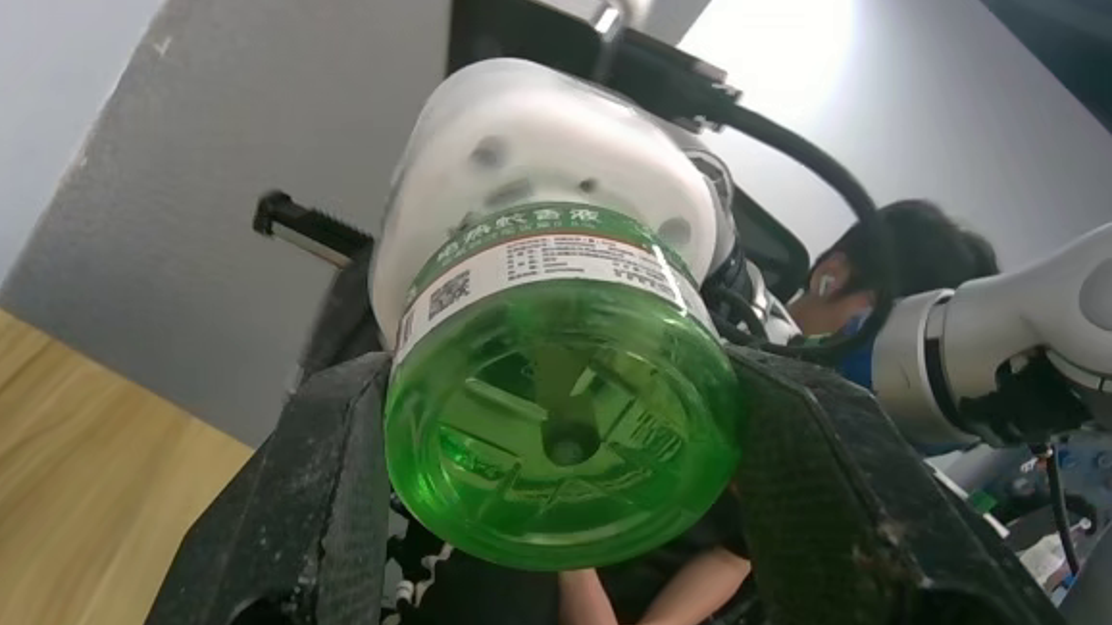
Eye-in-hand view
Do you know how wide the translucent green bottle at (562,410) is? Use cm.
4.1 centimetres
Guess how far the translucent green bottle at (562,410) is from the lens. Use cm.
9.4 centimetres
